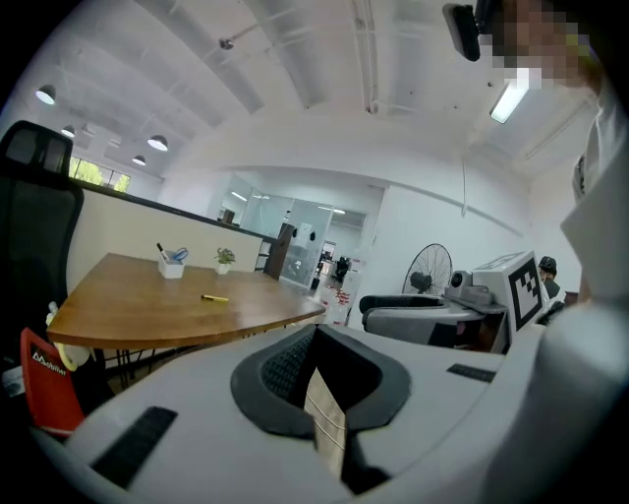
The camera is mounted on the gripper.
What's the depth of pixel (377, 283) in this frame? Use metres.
1.68 metres
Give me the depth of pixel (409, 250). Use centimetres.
158 centimetres
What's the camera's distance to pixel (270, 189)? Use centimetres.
414 centimetres
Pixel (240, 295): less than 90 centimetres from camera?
yes
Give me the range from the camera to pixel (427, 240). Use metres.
1.52 metres
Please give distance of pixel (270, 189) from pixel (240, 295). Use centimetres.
421 centimetres
